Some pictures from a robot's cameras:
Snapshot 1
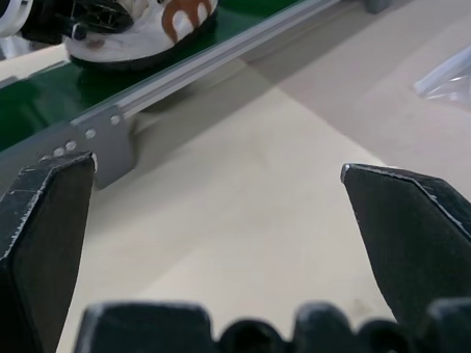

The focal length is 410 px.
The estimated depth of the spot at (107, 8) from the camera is thirty-one centimetres.
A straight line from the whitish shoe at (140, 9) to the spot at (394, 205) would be thirty-two centimetres long.
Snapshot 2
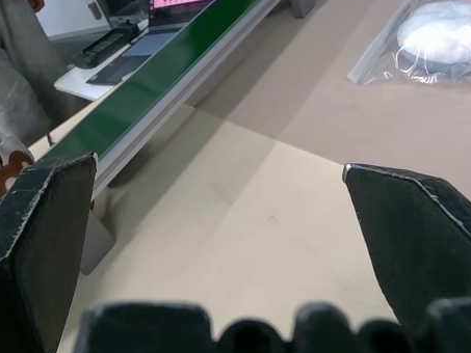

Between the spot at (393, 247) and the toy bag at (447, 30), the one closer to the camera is the spot at (393, 247).
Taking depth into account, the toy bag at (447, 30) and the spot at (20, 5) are ninety-four centimetres apart.
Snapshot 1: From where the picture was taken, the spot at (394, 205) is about nine centimetres away.
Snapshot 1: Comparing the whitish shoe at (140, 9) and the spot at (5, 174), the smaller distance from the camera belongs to the spot at (5, 174).
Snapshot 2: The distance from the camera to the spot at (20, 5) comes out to ninety-two centimetres.
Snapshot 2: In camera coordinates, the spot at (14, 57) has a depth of ninety-five centimetres.
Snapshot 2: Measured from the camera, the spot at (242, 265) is thirty-one centimetres away.
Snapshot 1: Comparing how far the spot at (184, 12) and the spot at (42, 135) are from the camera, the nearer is the spot at (42, 135).
